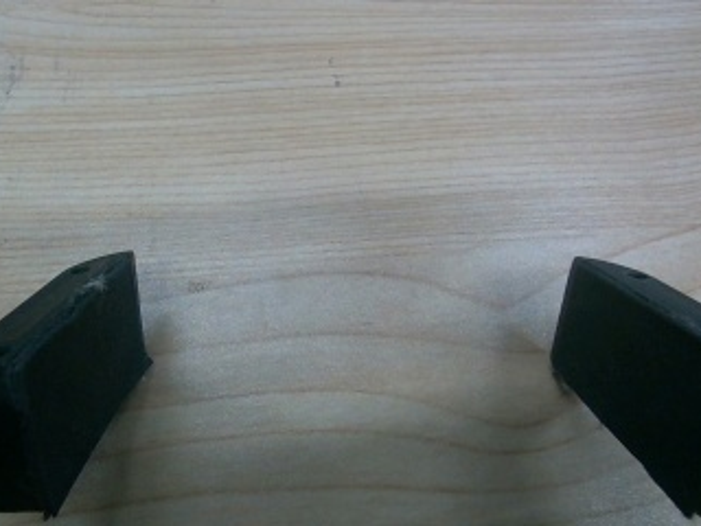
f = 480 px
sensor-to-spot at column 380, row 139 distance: 126 millimetres.
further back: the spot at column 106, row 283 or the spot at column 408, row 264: The spot at column 408, row 264.
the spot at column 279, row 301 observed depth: 105 millimetres.
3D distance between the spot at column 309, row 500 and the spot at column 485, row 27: 139 millimetres.
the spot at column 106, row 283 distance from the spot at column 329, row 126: 75 millimetres.
